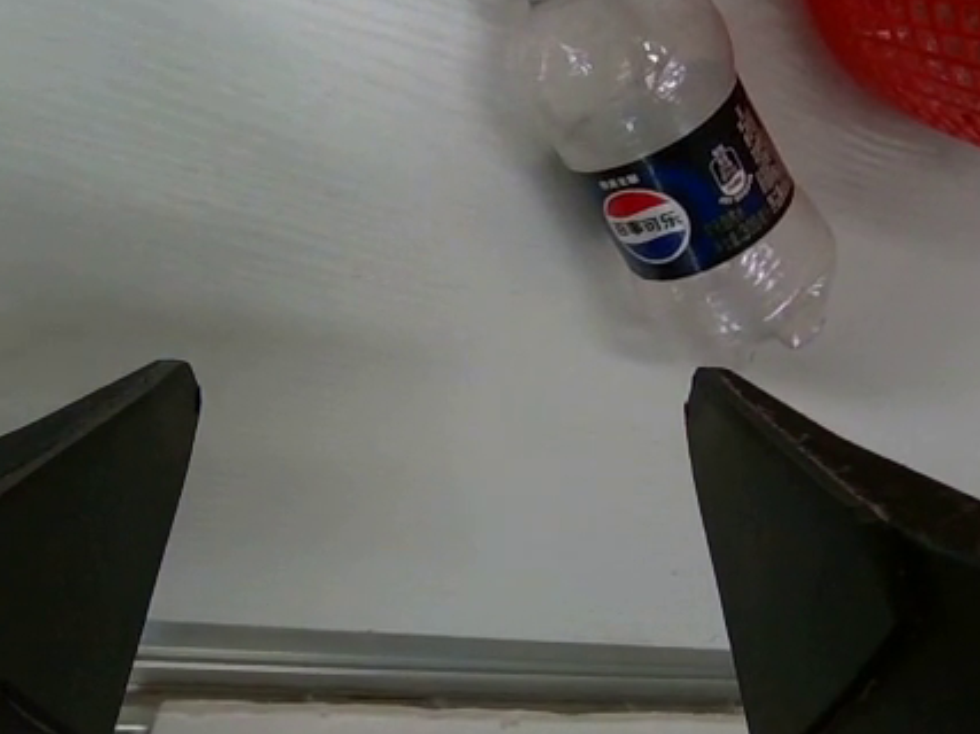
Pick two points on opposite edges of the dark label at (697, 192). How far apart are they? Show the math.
Actual size ≈ 5.1 cm
Endpoints: (616, 241), (774, 147)
Size in the image = √((774 − 616)² + (241 − 147)²) = 184 px
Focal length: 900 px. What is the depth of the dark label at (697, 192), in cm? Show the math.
Distance from the camera = focal length × actual size / size in the image = 900 × 5.1 / 184 = 24.9 cm
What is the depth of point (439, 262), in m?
0.288
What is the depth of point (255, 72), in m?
0.251
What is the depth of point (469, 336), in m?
0.300
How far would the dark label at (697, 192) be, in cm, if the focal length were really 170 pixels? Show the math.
Distance from the camera = focal length × actual size / size in the image = 170 × 5.1 / 184 = 4.7 cm
